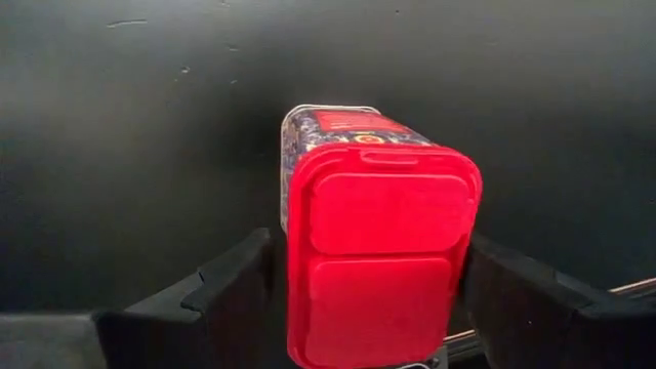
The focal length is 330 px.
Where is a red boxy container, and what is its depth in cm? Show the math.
Location: (381, 189)
Opposite edges: (287, 236), (468, 236)
Size in the image = 468 − 287 = 181 px
Physical size ≈ 4.7 cm
Depth = focal length × physical size / size in the image = 330 × 4.7 / 181 = 8.6 cm
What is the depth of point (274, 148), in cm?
15.4
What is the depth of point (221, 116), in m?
0.144
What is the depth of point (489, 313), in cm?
8.3
